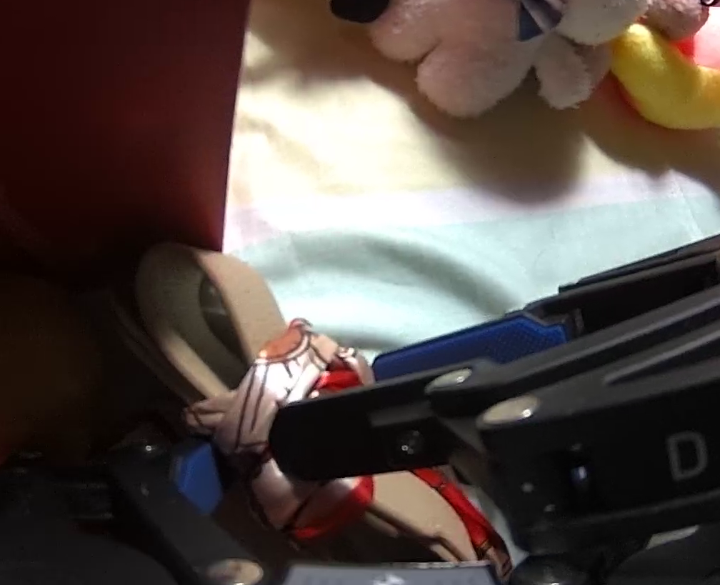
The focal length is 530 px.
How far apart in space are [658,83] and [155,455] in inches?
10.34

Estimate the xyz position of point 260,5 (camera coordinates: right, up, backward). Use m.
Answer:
(-0.048, 0.132, -0.217)

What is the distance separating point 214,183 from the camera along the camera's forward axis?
0.12 metres

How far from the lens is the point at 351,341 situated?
0.18m

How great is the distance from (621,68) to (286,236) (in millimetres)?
181

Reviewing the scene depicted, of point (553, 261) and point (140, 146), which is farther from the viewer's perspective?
point (553, 261)

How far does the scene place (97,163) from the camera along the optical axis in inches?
3.78

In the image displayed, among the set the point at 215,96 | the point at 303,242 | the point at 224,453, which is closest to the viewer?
the point at 215,96

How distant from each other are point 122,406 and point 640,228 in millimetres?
240

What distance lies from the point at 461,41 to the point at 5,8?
181 mm

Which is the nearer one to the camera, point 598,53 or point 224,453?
point 224,453

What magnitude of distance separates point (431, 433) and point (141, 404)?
103 millimetres

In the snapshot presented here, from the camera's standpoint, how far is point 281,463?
4.48 inches

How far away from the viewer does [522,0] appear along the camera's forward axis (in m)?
0.18

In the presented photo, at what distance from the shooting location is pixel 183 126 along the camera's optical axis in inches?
3.75

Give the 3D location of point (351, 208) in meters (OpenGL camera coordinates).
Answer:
(-0.003, 0.031, -0.198)

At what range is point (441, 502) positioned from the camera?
13.3 centimetres

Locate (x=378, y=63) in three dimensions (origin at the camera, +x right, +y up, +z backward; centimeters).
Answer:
(0.7, 10.3, -22.3)

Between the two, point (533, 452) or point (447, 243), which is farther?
point (447, 243)

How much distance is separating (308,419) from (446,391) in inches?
1.33

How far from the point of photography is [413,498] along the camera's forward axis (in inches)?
5.08

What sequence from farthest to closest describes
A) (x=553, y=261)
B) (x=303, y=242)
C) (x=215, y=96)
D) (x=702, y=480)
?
(x=553, y=261) → (x=303, y=242) → (x=215, y=96) → (x=702, y=480)

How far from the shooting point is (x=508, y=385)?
0.08m
